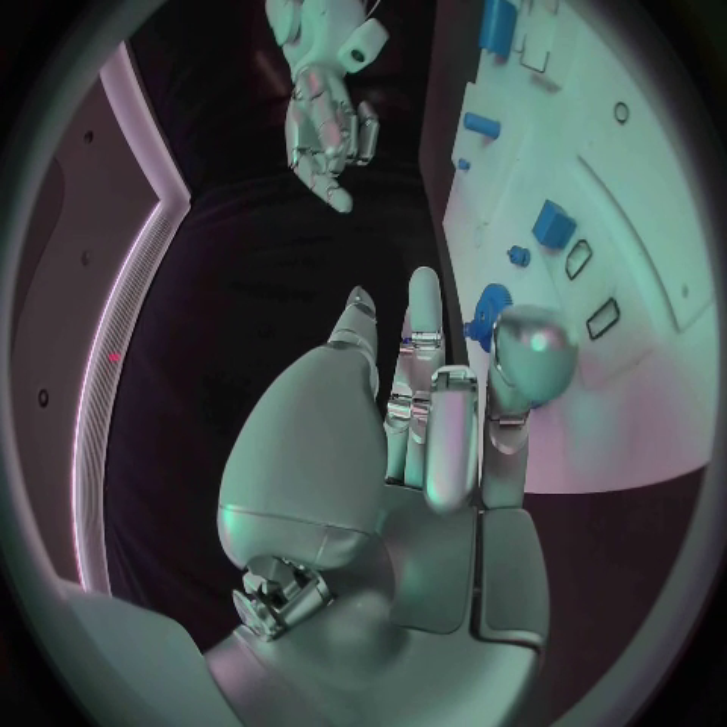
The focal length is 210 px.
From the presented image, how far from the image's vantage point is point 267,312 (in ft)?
2.137

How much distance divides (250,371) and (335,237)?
51.1 centimetres

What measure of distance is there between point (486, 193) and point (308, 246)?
2.273 ft

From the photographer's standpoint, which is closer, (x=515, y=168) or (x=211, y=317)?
(x=515, y=168)

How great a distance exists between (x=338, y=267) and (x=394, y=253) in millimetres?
206

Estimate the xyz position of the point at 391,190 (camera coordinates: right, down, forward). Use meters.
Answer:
(0.107, -0.632, 0.801)

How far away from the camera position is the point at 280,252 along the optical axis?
734 mm

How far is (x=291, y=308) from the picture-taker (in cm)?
65.8

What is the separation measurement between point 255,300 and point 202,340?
0.240 m

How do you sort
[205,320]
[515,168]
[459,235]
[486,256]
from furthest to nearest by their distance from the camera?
1. [205,320]
2. [459,235]
3. [486,256]
4. [515,168]

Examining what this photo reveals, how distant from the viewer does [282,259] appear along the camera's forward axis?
2.369ft

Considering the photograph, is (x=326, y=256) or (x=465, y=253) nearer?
(x=465, y=253)

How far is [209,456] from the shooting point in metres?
0.500

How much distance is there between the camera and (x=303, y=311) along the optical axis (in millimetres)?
655

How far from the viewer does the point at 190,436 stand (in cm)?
51.2

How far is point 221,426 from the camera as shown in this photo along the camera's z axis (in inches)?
20.79

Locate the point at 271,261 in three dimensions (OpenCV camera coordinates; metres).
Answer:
(-0.376, -0.326, 0.720)

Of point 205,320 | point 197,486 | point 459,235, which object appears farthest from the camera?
point 205,320

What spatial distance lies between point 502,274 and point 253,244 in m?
0.912

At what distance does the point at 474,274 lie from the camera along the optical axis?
0.259m

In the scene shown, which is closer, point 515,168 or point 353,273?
point 515,168

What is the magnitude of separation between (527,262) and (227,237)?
109.5 cm

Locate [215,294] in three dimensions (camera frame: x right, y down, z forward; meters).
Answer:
(-0.606, -0.225, 0.672)
